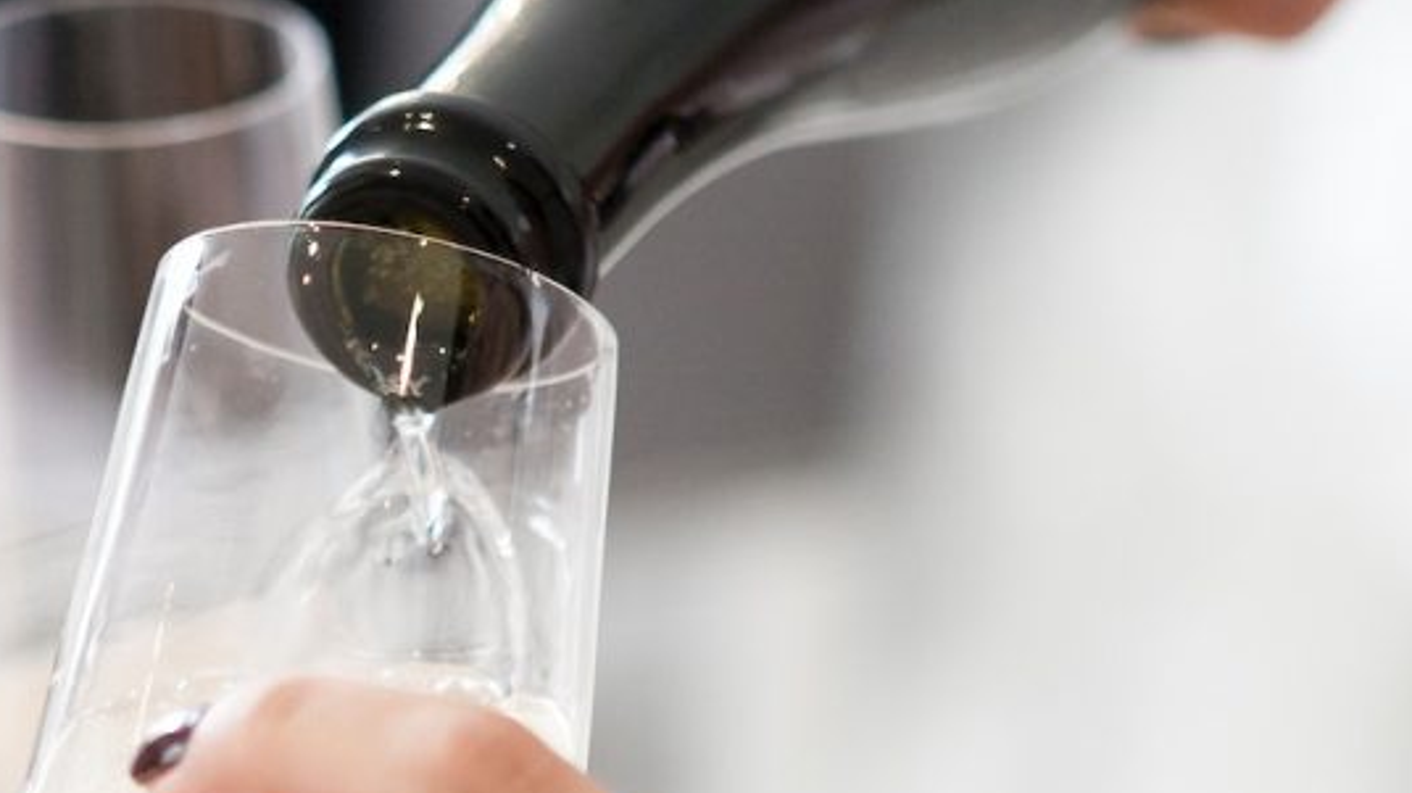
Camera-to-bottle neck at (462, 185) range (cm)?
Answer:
I'd say 51.8 cm.
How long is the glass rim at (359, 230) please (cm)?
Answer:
Looks like 5.2 cm.
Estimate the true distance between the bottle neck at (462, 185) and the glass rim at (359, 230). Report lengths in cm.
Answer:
Around 1.4 cm.
